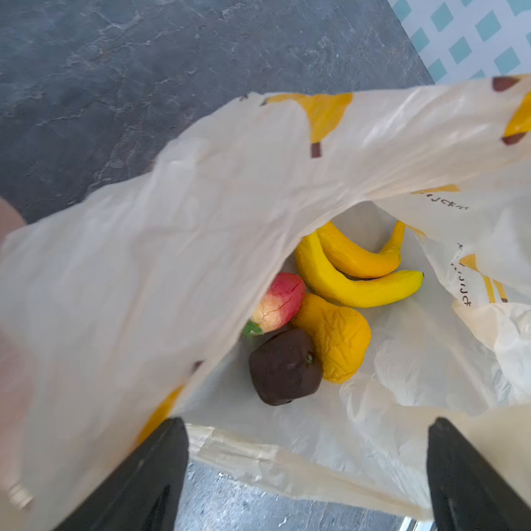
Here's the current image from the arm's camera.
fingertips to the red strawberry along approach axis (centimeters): 15.8
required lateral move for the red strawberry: left
